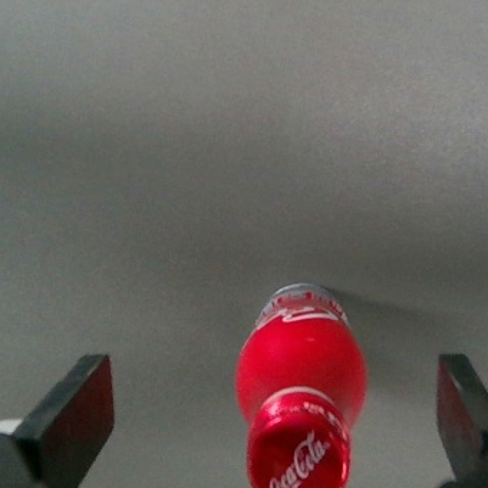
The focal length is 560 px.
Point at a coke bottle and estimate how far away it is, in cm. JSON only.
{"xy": [302, 375], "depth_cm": 18.8}
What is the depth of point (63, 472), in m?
0.11
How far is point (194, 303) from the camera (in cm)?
32.2
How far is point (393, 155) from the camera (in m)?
0.33
